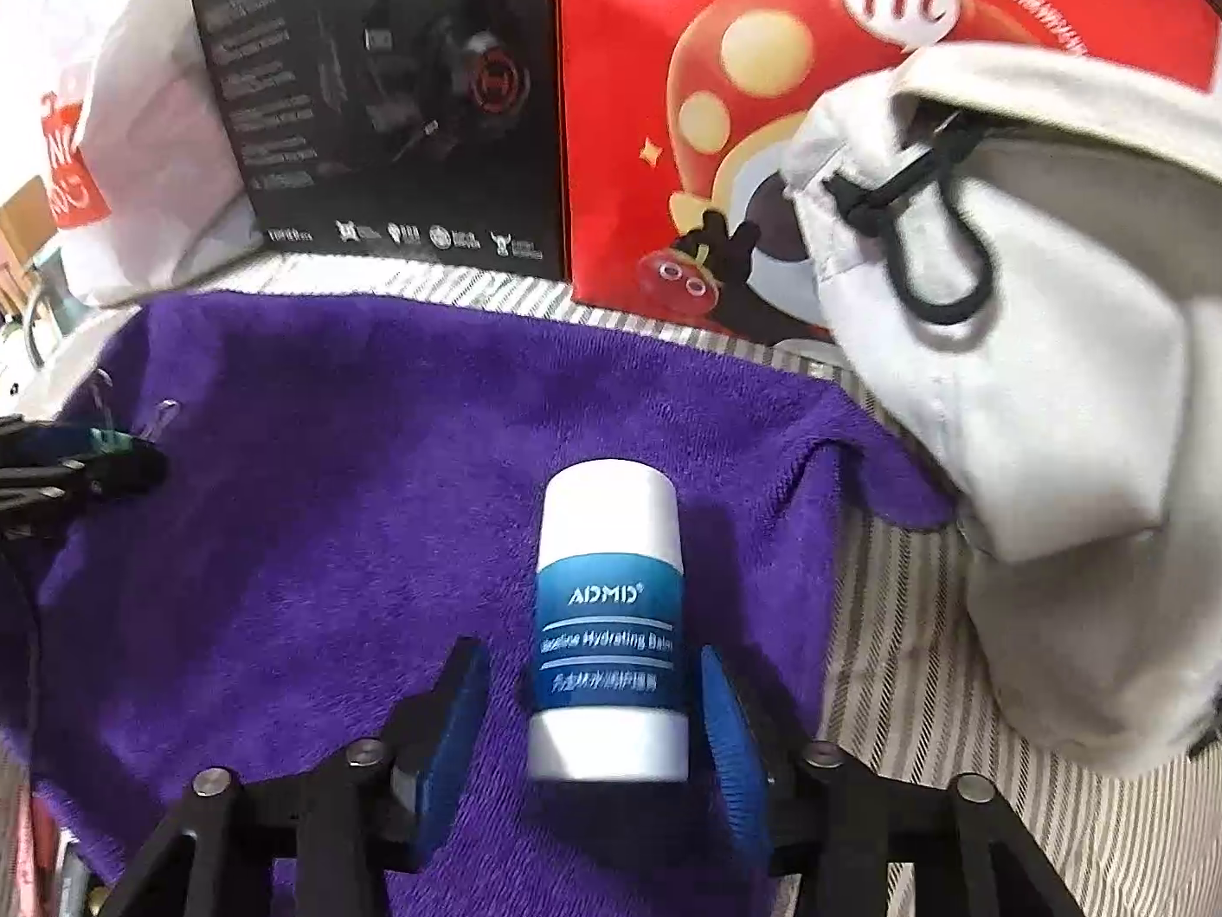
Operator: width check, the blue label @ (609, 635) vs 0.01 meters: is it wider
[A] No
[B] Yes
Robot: B
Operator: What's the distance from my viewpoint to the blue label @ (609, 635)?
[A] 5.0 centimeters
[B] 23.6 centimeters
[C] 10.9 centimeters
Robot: C
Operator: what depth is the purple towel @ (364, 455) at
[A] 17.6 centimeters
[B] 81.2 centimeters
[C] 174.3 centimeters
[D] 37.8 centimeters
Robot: A
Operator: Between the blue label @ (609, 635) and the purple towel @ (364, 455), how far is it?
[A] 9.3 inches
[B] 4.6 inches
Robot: B
